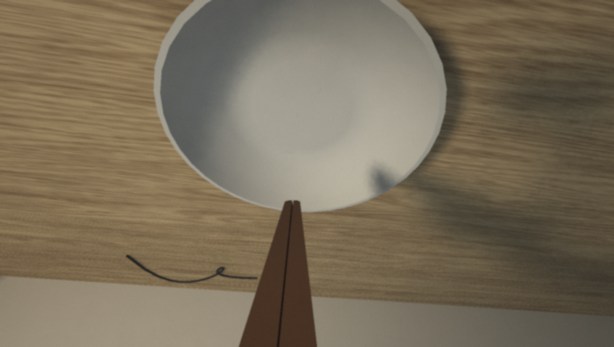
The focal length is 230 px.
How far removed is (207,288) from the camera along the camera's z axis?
52.9cm

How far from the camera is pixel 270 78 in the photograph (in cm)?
14.4

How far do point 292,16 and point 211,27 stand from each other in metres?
0.038

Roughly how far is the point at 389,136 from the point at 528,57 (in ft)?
0.284

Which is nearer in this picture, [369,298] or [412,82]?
[412,82]

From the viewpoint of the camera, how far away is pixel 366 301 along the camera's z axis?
564 mm

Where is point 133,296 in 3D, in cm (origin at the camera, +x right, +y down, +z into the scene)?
(-37.7, 26.9, 50.5)

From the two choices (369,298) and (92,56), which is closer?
(92,56)

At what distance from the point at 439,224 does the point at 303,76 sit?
24.7 centimetres

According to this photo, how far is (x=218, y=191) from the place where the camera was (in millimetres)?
243

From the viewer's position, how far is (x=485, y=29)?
124 mm

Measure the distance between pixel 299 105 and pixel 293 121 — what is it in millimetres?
15

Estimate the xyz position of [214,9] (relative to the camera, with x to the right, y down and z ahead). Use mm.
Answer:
(-38, -68, 96)

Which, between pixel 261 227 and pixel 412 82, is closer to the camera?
pixel 412 82

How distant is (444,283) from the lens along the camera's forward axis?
0.451 meters

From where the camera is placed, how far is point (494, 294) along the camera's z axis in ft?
1.643

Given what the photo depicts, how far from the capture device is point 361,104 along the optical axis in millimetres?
156
